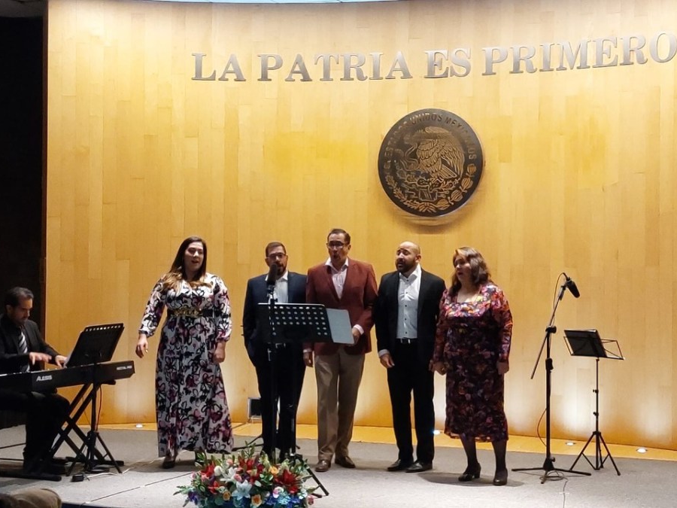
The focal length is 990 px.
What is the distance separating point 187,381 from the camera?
19.9 ft

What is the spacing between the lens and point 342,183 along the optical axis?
25.8 feet

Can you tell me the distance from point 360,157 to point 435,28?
3.81 ft

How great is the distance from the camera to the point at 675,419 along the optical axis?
6863mm

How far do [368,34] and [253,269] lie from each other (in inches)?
81.9

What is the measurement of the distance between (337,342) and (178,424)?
1.38 meters

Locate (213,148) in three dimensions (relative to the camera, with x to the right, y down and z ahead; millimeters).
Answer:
(-1007, -847, 7974)

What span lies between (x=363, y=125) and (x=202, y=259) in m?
2.29

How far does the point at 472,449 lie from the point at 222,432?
1.53 m

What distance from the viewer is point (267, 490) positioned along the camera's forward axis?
4.31 meters

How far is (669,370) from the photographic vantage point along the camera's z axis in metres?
6.89

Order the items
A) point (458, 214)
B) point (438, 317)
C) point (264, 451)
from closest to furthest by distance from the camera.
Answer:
point (264, 451) → point (438, 317) → point (458, 214)

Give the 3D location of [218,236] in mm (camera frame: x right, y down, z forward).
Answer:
(-964, -139, 7965)

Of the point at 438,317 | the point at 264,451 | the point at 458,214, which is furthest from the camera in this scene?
the point at 458,214

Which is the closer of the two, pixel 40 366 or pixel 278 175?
pixel 40 366

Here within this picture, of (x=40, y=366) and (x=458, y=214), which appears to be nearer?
(x=40, y=366)

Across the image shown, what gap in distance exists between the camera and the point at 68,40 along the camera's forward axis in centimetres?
790

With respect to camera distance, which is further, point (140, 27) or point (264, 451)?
point (140, 27)

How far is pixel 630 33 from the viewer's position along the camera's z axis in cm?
715

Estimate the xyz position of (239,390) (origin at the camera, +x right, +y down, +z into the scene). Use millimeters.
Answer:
(-790, 1093, 7913)

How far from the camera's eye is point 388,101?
782 cm

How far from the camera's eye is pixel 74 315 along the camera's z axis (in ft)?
25.9

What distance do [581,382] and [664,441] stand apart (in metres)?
0.70
